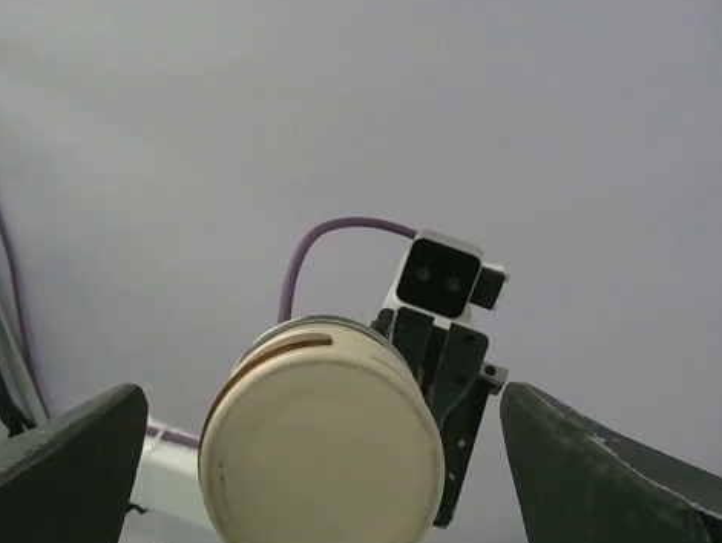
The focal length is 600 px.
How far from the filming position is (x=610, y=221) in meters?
0.78

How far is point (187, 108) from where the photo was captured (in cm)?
74.9

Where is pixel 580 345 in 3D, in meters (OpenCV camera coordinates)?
(0.287, 0.098, 0.791)

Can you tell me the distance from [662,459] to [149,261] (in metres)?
0.74

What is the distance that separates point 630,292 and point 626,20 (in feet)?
1.09

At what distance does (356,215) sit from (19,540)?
0.69 metres

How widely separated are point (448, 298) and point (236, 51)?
526mm

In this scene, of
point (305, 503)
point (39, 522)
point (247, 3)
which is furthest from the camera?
point (247, 3)

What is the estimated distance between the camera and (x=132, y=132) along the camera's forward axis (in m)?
0.75

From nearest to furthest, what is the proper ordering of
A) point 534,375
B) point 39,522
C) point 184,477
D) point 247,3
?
point 39,522 → point 184,477 → point 247,3 → point 534,375

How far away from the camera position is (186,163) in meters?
0.75

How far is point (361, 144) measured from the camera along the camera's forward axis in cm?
76.0

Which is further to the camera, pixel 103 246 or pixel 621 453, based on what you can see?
pixel 103 246

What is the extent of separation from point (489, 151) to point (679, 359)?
37.4cm

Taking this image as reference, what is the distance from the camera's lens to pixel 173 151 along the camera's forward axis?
752 millimetres

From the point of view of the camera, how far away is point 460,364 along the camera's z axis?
306 millimetres

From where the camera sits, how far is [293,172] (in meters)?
0.76

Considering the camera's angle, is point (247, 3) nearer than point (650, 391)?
Yes

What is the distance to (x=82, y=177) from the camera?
750mm

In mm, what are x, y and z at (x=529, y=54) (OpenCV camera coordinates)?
(205, -264, 758)

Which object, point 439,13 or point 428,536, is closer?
point 439,13

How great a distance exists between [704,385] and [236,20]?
0.76 m

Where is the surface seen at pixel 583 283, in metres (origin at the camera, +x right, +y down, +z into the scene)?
(0.286, 0.016, 0.784)
